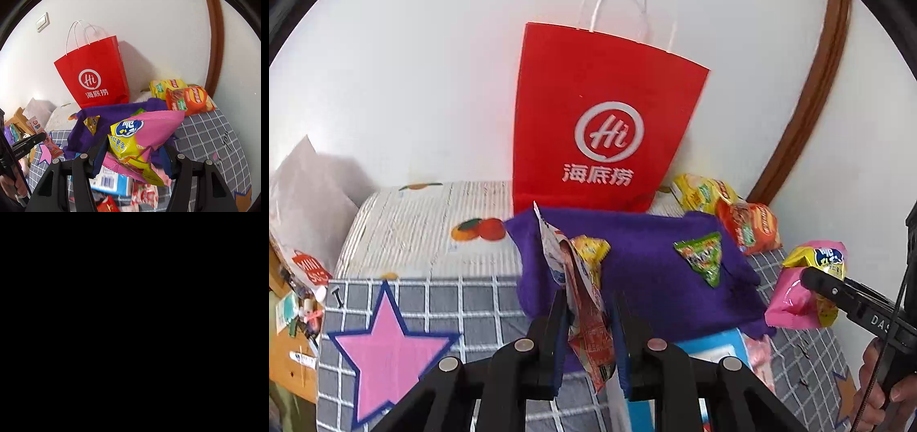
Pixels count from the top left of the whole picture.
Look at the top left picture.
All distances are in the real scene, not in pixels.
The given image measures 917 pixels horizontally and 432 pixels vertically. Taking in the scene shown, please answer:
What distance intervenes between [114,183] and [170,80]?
0.421 m

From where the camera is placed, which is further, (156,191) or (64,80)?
(64,80)

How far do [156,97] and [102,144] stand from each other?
1.051 ft

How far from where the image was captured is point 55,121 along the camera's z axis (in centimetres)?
43.4

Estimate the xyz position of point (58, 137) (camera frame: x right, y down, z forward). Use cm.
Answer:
(-33.0, 11.7, 34.8)

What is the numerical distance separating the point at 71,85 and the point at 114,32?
26.7 centimetres

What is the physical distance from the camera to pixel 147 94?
1.476 ft

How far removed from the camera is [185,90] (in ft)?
1.048

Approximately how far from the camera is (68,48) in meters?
0.314

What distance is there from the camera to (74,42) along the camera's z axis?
0.300 m

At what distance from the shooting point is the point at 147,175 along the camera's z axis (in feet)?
0.306

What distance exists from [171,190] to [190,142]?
0.483 feet

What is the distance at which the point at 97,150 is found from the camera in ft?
0.279

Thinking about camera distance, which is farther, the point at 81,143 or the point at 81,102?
the point at 81,102

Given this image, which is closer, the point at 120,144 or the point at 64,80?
the point at 120,144

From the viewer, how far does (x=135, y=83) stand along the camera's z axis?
1.557 ft

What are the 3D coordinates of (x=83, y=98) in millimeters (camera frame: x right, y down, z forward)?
(-202, -52, 378)
